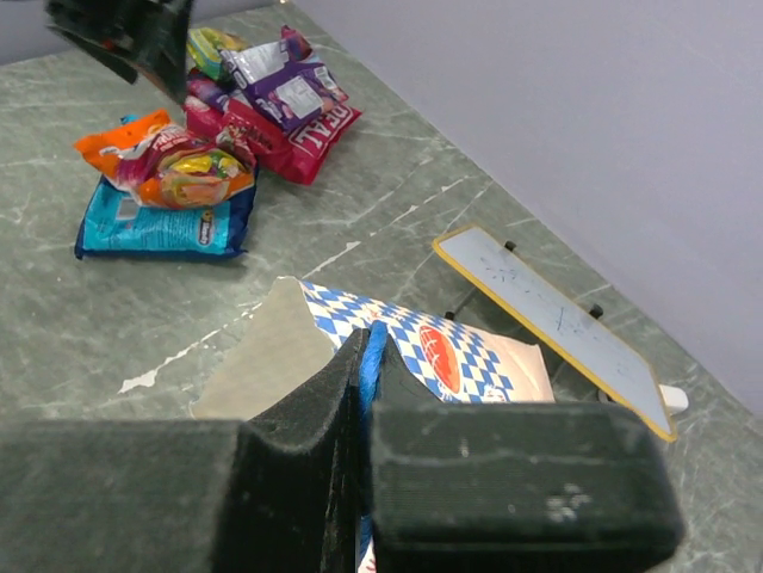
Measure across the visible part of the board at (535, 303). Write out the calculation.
Actual span ≈ 29.7 cm
Edges: (449, 233), (667, 410)
Span in pixels = sqrt((667 - 449)^2 + (410 - 233)^2) = 281 px
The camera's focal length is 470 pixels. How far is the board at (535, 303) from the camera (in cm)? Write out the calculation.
Depth = focal length * actual span / span in pixels = 470 * 29.7 / 281 = 49.7 cm
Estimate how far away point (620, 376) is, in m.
0.487
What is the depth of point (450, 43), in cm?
70.2
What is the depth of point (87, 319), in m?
0.486
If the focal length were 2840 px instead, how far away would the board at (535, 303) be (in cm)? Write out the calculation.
Depth = focal length * actual span / span in pixels = 2840 * 29.7 / 281 = 300.2 cm
